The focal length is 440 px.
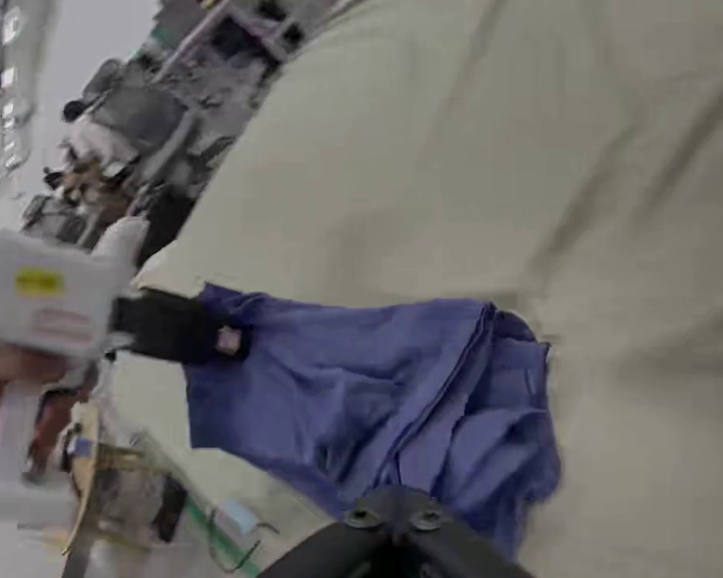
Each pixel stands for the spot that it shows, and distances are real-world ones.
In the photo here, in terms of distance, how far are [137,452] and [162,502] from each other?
294mm

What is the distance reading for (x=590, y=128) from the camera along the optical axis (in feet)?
1.113

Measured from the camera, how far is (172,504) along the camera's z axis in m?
1.336

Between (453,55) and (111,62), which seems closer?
(453,55)

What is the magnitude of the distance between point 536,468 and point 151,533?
5.209 ft

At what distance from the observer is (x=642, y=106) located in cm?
31.0

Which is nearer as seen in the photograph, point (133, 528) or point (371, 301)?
point (371, 301)

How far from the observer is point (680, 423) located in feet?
0.650

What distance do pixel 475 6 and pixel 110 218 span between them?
4.524m

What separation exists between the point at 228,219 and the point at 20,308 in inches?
24.55

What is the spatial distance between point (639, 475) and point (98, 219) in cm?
484.3

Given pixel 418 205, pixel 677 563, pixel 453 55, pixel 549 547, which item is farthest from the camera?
pixel 453 55

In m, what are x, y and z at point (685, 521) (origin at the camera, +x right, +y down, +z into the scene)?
(0.169, 0.123, 0.171)

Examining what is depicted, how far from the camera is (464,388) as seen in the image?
265 millimetres

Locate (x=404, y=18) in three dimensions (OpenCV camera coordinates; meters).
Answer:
(0.076, -0.531, 0.763)

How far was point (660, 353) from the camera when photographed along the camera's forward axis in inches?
8.83

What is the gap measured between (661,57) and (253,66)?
122.71 inches

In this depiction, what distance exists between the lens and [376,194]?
1.651 ft

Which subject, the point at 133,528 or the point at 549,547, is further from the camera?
the point at 133,528

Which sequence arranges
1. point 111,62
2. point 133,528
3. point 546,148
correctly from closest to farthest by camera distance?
1. point 546,148
2. point 133,528
3. point 111,62

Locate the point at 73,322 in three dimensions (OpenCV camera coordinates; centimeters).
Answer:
(-16.8, 1.9, 22.4)

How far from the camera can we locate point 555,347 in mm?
275

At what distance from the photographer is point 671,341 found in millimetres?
222
